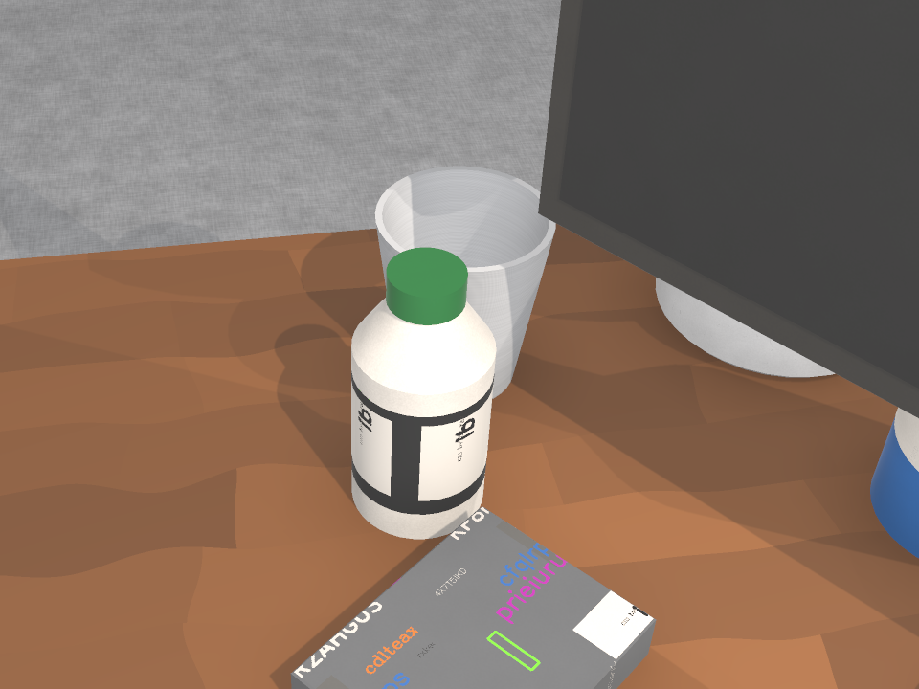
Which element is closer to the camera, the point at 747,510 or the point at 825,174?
the point at 825,174

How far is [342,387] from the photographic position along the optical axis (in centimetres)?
60.7

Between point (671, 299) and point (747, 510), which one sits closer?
point (747, 510)

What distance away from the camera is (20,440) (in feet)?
1.875

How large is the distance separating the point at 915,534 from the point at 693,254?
0.590 ft

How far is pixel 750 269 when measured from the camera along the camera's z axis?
43.3 centimetres

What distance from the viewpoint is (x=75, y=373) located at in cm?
60.5

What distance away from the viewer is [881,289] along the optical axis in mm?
402

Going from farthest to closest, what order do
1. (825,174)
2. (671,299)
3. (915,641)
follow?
(671,299), (915,641), (825,174)

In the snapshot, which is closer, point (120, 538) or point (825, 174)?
point (825, 174)

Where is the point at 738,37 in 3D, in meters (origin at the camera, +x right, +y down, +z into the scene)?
(0.083, -0.091, 0.394)

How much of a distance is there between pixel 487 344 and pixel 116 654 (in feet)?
0.590

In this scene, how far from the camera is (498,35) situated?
7.982 ft

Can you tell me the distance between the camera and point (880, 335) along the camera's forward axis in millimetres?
411

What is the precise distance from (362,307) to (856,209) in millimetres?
306

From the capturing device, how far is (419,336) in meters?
0.485

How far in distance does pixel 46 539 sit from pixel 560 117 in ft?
0.868

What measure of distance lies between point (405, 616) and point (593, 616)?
0.226 ft

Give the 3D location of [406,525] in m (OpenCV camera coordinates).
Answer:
(-0.022, 0.073, 0.536)

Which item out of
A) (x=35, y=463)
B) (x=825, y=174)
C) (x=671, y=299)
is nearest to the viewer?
(x=825, y=174)

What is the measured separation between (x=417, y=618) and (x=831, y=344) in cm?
17.7

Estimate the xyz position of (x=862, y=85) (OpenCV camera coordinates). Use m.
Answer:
(0.114, -0.073, 0.374)

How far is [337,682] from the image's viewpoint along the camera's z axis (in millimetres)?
461
